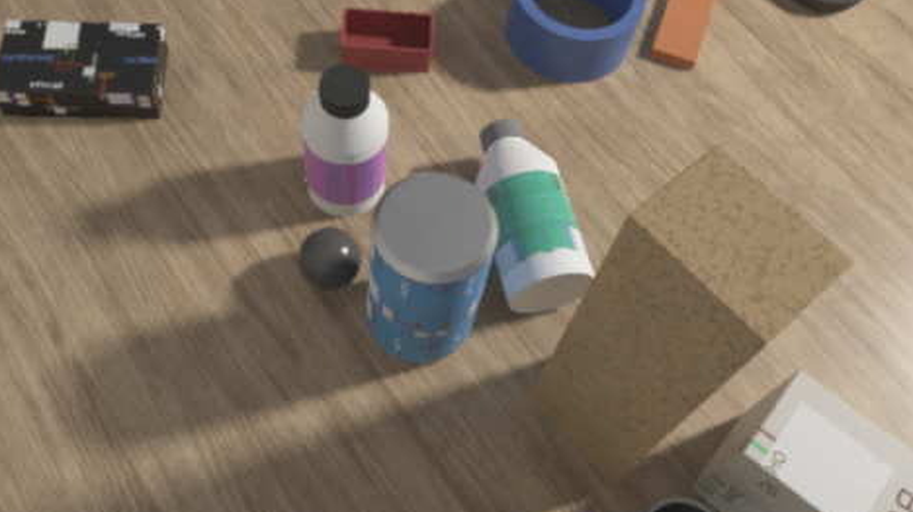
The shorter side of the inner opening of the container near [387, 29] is 32 millimeters.
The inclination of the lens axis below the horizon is 62°.
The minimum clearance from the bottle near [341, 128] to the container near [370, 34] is 71 millimeters.
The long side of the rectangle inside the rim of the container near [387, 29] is 62 millimeters.
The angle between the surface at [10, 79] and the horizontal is 0°.
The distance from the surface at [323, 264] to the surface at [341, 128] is 83 millimeters.
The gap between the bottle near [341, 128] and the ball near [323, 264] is 22 millimeters.
